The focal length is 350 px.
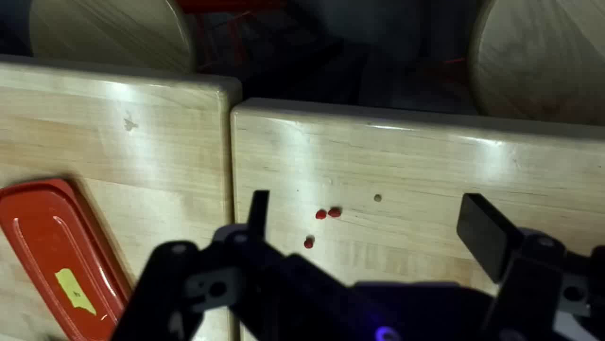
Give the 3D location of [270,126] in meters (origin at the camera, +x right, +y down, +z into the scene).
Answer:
(-0.025, -0.033, 0.260)

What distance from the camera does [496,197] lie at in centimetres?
24.2

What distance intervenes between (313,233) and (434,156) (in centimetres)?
11.4

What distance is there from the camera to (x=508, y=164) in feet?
0.76

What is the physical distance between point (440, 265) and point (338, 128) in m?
0.14

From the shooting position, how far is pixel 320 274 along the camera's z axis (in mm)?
92

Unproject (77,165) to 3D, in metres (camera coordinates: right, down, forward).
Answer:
(-0.206, -0.005, 0.317)

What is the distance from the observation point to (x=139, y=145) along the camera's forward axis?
11.52 inches

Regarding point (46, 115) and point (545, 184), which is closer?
point (545, 184)

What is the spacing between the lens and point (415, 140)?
24.0 centimetres

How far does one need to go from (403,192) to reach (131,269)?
281 millimetres

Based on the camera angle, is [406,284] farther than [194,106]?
No

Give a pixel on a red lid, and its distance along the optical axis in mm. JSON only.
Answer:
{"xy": [62, 260], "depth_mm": 350}

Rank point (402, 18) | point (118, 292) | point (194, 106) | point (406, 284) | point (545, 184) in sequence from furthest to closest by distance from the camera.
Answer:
1. point (402, 18)
2. point (118, 292)
3. point (194, 106)
4. point (545, 184)
5. point (406, 284)

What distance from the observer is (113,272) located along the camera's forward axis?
34.8cm

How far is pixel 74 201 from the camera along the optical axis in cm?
32.2

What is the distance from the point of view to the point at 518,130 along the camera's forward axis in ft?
0.75

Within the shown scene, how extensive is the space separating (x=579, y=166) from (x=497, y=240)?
14.1cm
